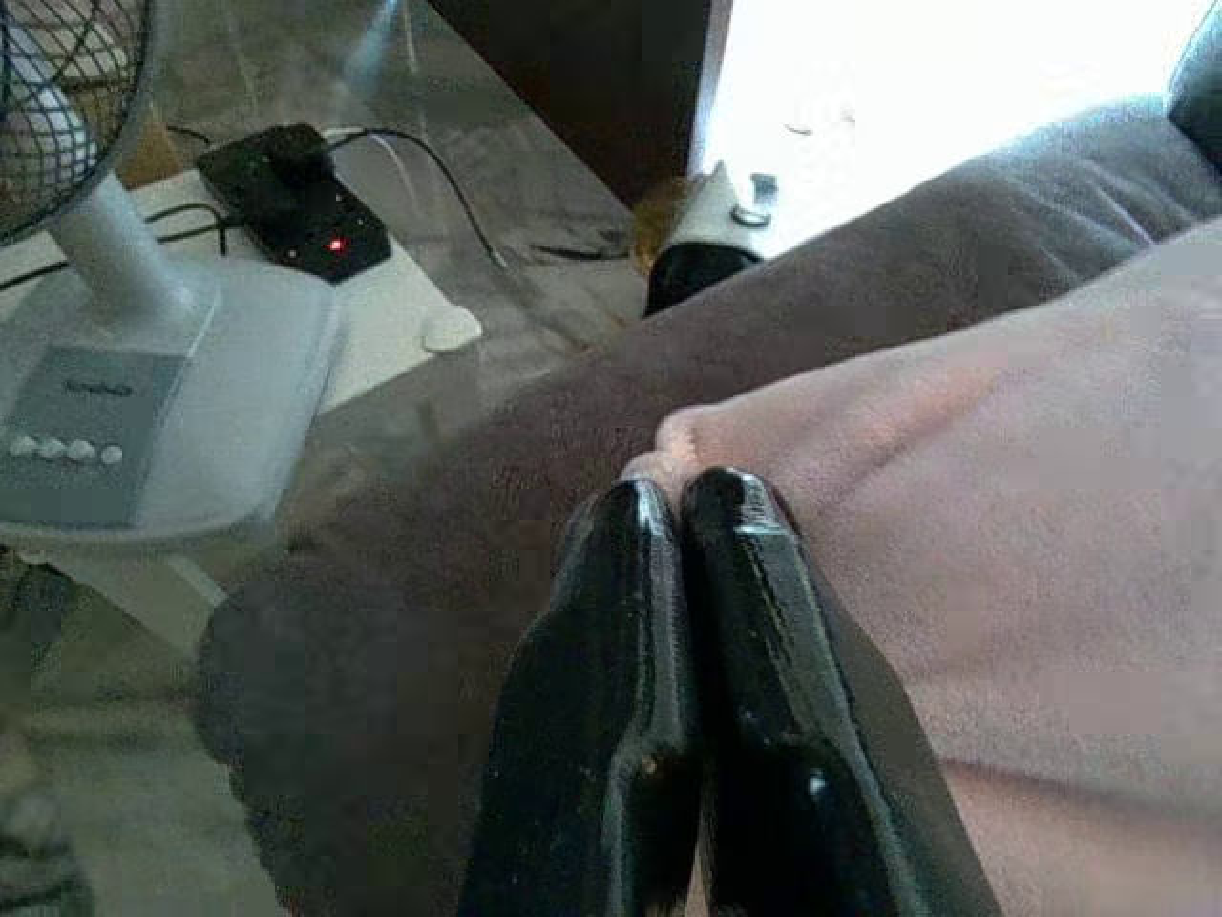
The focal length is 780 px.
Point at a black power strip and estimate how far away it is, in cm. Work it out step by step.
Position in the image: (273, 180)
Edges: (253, 235), (336, 178)
Apparent size = √((336 - 253)² + (235 - 178)²) = 101 px
Actual size ≈ 9.2 cm
Distance = focal length × actual size / apparent size = 780 × 9.2 / 101 = 71.0 cm
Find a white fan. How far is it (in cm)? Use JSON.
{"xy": [163, 377], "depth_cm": 51.9}
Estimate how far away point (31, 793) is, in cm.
79.7
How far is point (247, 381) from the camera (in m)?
0.545
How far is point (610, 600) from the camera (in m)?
0.066
